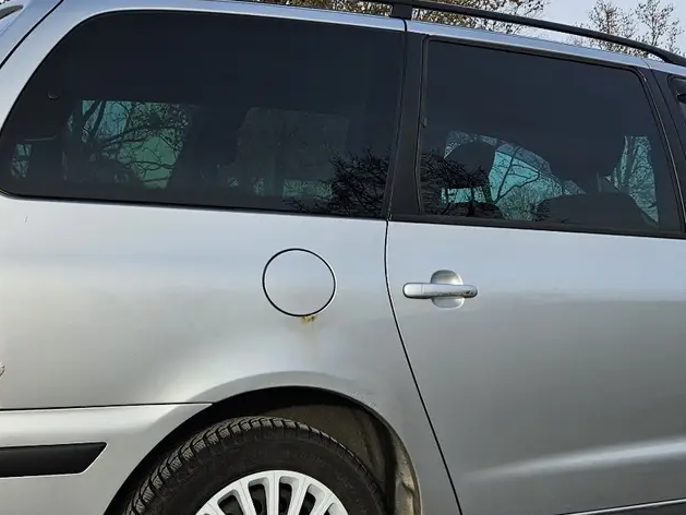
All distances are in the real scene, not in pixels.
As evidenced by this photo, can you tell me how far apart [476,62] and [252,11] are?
0.72 m

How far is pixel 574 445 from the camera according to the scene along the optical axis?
2907 mm

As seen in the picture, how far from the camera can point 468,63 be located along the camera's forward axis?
306 cm

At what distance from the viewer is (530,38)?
127 inches

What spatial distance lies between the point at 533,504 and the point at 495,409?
12.9 inches

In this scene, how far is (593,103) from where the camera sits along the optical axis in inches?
128

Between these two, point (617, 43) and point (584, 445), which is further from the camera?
point (617, 43)

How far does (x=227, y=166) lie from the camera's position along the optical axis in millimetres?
2617

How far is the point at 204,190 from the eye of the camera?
257cm

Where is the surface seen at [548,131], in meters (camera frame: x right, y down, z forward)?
(0.66, -0.40, 3.12)

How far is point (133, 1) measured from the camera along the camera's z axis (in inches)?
107

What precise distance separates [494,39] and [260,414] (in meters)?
1.39

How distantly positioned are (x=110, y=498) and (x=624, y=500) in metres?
1.51

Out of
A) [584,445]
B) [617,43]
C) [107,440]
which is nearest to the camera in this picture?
[107,440]

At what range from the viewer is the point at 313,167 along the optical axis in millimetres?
2716

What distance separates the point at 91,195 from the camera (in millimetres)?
2447

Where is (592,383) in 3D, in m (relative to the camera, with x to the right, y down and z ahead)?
(0.74, 0.37, 2.90)

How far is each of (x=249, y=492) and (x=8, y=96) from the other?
1118 mm

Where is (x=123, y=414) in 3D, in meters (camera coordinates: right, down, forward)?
(-0.49, 0.35, 2.41)

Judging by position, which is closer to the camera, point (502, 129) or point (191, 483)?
point (191, 483)

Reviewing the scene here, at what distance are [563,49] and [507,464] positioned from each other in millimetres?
1363

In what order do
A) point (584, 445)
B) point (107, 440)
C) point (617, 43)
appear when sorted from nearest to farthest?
point (107, 440)
point (584, 445)
point (617, 43)

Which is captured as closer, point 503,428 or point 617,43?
point 503,428
